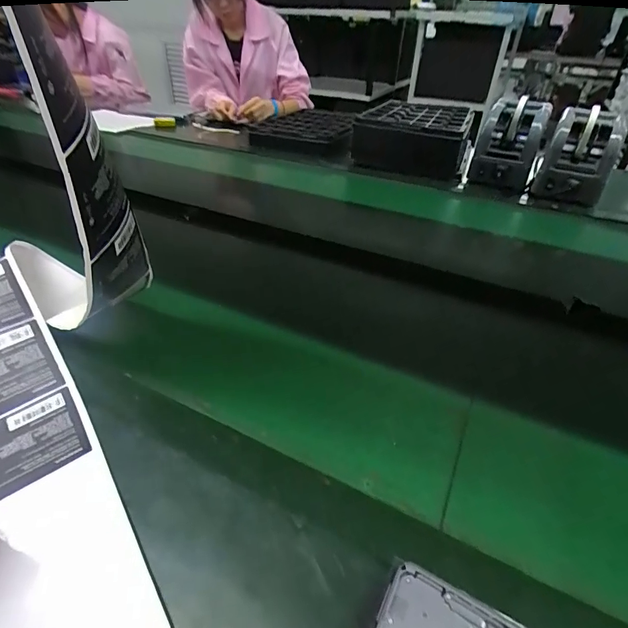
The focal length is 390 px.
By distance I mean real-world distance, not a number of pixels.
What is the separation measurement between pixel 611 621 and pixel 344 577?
0.516 feet

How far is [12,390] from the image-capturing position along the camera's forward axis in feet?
1.137

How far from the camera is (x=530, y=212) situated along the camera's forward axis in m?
0.781

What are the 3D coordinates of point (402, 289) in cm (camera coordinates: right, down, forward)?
(12.5, -3.5, 55.1)

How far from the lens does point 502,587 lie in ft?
0.794

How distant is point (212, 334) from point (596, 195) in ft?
2.424

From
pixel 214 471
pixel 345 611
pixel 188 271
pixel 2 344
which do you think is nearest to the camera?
pixel 345 611

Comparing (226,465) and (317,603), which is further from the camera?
(226,465)

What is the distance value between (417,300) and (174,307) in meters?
0.322

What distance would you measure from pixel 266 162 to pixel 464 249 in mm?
514

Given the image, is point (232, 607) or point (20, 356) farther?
point (20, 356)

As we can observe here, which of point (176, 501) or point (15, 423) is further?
point (15, 423)

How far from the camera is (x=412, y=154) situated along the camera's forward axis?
2.558 ft

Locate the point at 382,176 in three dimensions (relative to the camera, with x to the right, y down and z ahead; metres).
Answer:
(0.141, -0.283, 0.802)

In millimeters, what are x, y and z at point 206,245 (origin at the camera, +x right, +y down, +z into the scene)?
(-202, -130, 736)

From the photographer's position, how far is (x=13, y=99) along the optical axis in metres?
1.444

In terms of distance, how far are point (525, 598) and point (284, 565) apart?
5.83 inches

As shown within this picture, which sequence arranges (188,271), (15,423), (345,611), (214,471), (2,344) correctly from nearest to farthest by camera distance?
(345,611) < (214,471) < (15,423) < (2,344) < (188,271)

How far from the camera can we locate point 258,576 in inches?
9.52

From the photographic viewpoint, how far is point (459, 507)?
284mm

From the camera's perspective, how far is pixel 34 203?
88.5cm

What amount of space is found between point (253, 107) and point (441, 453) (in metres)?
1.210

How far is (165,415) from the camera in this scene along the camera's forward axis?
13.16 inches
